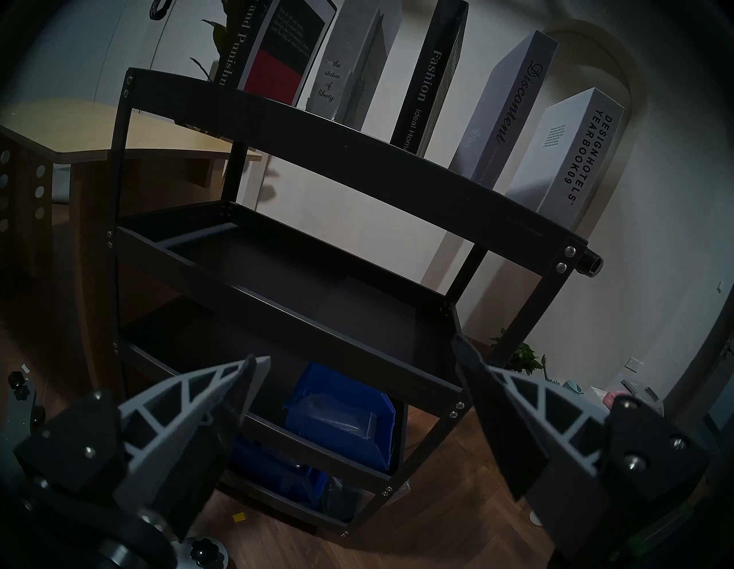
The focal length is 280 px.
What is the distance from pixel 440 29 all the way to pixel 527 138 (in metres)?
1.685

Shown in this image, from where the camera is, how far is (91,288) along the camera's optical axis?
499 millimetres

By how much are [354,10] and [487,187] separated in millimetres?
255

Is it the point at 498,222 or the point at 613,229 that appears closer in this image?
the point at 498,222

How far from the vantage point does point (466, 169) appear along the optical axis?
33.2 centimetres

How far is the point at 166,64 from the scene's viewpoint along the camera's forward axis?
67.12 inches

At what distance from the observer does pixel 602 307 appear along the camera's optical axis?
1601 millimetres

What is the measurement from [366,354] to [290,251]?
0.420m

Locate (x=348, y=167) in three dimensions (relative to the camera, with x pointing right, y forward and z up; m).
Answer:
(-0.017, 0.306, 0.132)

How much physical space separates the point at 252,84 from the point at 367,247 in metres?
1.427

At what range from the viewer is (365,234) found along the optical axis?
175.0 centimetres

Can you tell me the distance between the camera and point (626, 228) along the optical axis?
1.420 m

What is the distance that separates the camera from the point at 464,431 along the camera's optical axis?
1.205 meters

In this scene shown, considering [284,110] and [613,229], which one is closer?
[284,110]

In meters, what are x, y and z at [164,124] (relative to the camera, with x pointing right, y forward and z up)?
(-0.629, 0.765, 0.512)

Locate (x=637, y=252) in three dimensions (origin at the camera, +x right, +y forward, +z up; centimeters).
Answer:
(169.8, 144.3, 20.9)

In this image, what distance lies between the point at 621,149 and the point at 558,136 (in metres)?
1.827

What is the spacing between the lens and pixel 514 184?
16.24 inches

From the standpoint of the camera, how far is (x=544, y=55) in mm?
236

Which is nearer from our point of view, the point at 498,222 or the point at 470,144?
the point at 498,222

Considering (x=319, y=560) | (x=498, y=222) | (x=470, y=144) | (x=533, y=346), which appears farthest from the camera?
(x=533, y=346)

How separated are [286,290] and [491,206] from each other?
1.330ft

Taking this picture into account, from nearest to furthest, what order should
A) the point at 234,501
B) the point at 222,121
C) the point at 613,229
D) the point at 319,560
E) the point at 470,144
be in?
the point at 222,121 → the point at 470,144 → the point at 319,560 → the point at 234,501 → the point at 613,229
